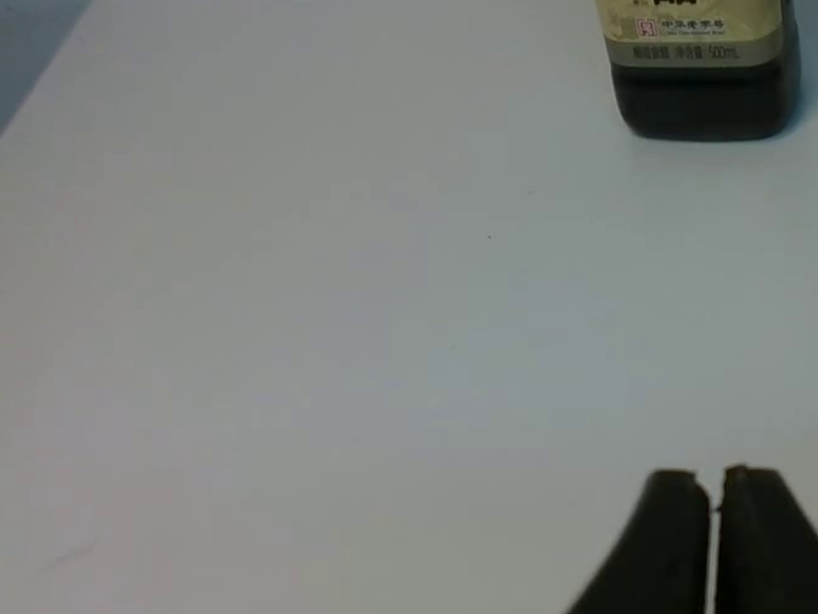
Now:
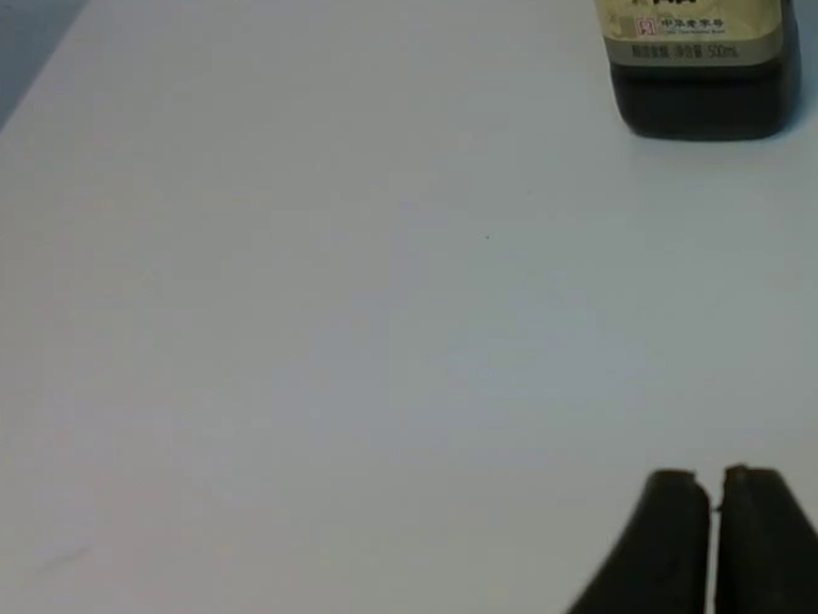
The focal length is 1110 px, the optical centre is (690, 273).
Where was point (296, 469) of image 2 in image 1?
[298, 467]
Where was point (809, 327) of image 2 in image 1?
[810, 326]
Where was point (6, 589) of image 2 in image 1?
[10, 588]
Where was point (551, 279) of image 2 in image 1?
[552, 279]
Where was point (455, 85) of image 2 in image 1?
[456, 86]
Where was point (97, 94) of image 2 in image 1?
[99, 95]
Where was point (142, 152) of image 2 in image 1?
[143, 152]
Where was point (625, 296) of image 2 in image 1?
[626, 296]
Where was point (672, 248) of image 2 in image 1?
[672, 248]
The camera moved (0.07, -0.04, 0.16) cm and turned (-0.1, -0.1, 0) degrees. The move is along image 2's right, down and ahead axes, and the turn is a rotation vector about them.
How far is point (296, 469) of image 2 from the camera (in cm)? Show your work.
In image 1: (298, 467)
Lens distortion: small
Without the rotation = (298, 467) rotated by (0.1, 0.1, 0) degrees = (300, 465)
Shift in x = 300 − 296 = 4 px, too small to triangulate
Estimated depth ≈ 30.4 cm
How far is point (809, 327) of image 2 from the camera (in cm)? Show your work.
In image 1: (810, 326)
Lens distortion: small
Without the rotation = (810, 326) rotated by (0.1, 0.1, 0) degrees = (812, 324)
Shift in x = 812 − 809 = 3 px, too small to triangulate
Estimated depth ≈ 31.2 cm
